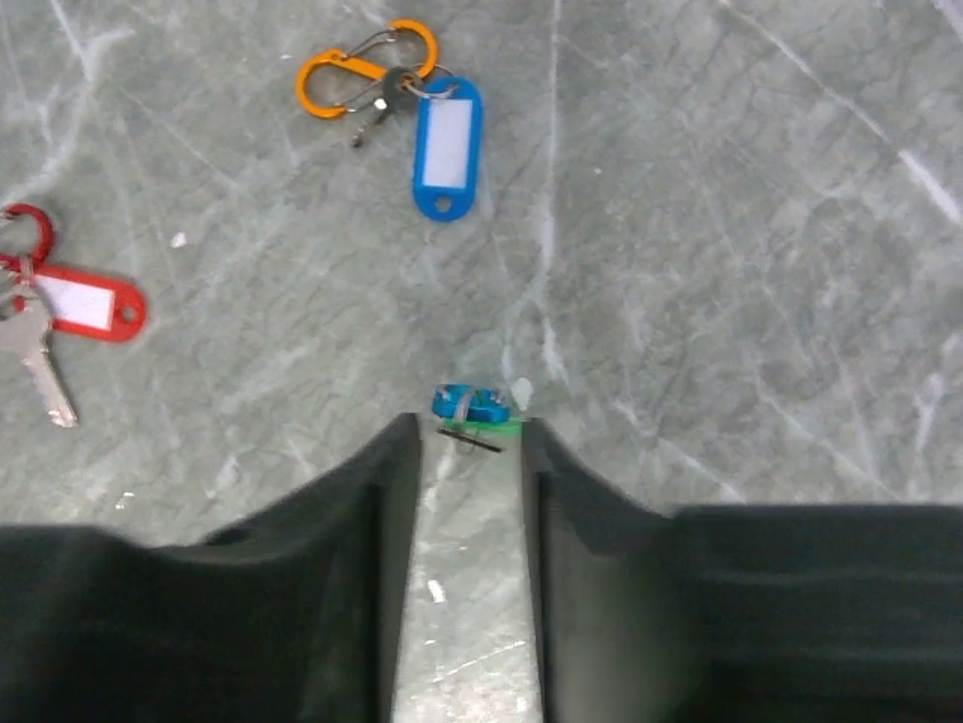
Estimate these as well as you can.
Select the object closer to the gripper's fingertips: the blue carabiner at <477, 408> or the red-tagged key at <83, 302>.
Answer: the blue carabiner
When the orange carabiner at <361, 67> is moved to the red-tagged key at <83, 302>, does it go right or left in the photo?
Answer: left
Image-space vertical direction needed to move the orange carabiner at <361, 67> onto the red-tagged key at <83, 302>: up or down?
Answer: down
